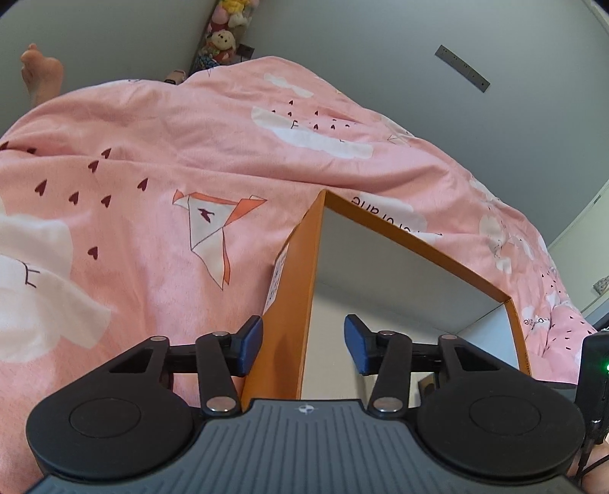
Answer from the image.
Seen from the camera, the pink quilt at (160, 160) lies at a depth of 29 cm.
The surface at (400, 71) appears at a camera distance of 151 cm.
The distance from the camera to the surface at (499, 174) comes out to 174 cm.
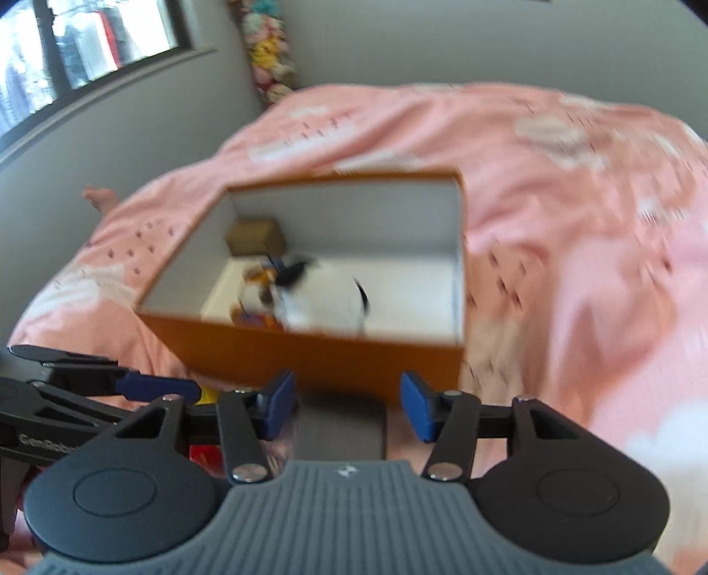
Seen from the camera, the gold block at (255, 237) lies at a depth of 40 cm.
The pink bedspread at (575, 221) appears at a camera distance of 37 cm.
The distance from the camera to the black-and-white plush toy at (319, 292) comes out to 30 cm.
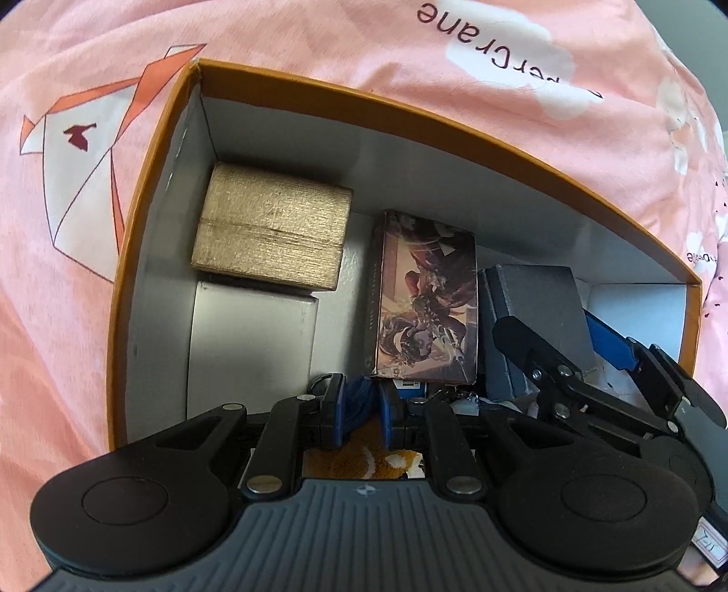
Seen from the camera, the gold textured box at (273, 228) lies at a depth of 12 cm.
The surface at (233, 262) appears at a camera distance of 12 cm.
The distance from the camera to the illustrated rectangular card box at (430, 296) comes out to 17 cm.
